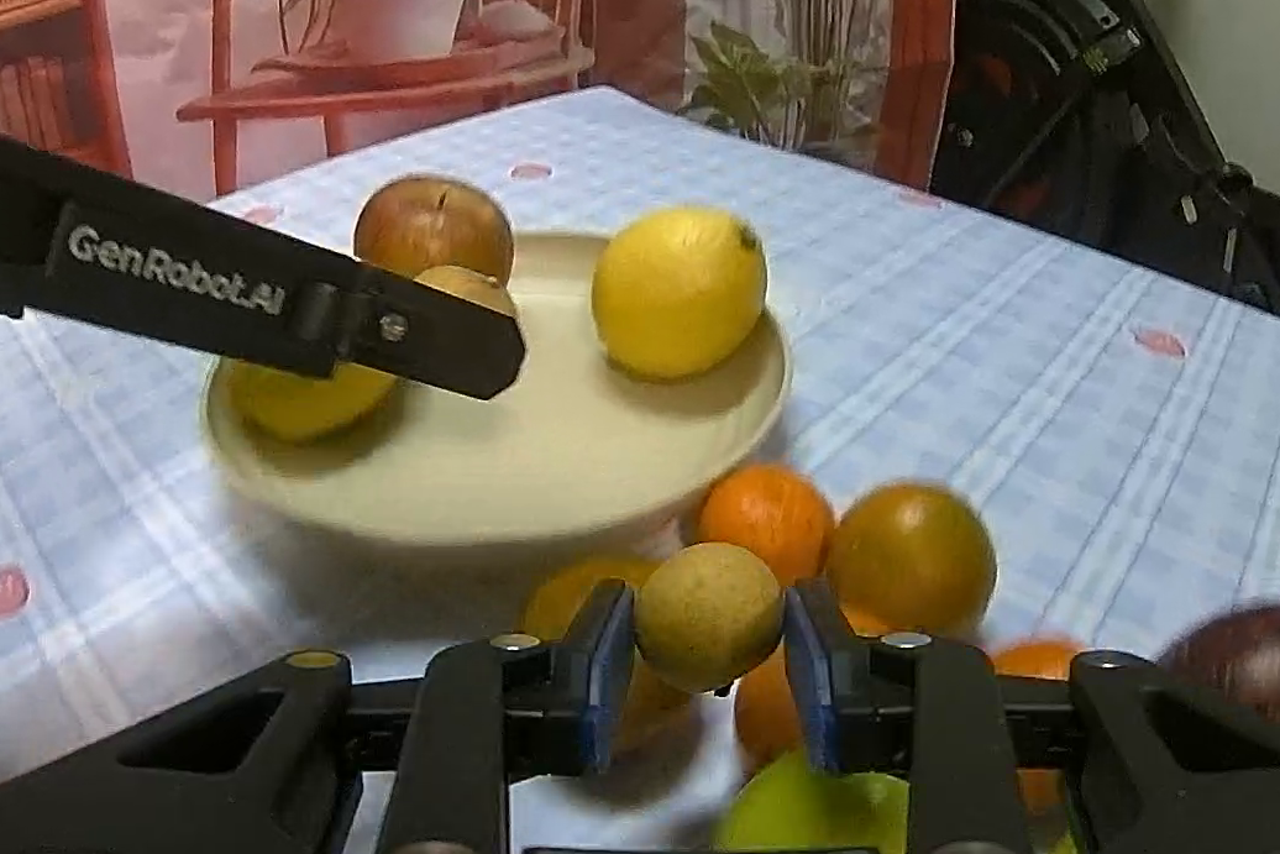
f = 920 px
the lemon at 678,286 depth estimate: 11 inches
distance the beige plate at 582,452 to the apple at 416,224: 4 inches
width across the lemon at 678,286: 2 inches
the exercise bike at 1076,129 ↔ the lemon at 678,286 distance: 39 inches
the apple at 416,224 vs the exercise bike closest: the apple
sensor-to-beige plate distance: 11 inches
